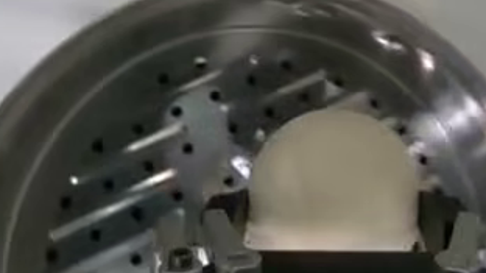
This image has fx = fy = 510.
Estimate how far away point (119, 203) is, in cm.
29.6
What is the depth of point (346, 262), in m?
0.158
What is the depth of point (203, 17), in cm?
30.3
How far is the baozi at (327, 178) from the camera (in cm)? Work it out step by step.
Actual size ≈ 7.5 cm
Endpoints: (251, 178), (419, 178)
Apparent size = 419 − 251 = 168 px
Distance = focal length × actual size ÷ apparent size = 510 × 7.5 ÷ 168 = 22.8 cm
